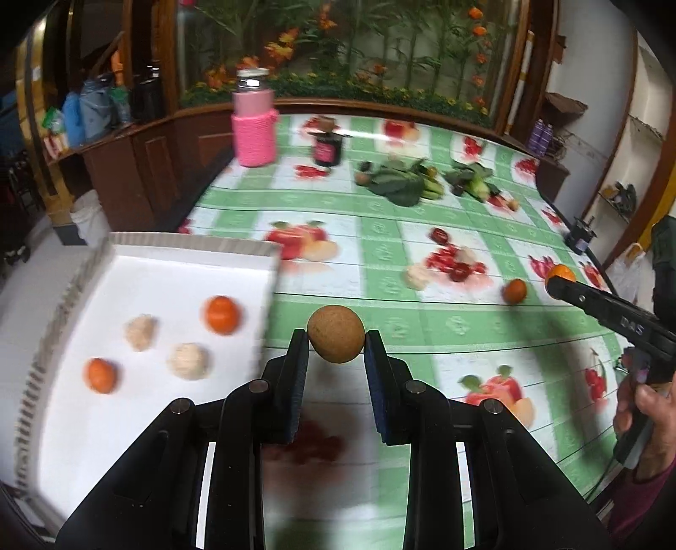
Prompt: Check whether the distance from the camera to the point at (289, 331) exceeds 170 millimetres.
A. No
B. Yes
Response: B

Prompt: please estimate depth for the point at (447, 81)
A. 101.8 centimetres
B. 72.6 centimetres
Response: A

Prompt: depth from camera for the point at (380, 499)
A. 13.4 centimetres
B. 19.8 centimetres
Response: A

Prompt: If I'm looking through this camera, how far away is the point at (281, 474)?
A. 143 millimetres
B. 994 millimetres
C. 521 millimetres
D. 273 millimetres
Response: A

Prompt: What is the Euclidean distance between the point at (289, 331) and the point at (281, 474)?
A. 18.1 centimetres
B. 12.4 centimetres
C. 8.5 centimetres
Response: B

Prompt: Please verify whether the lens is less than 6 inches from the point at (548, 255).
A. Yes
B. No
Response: B

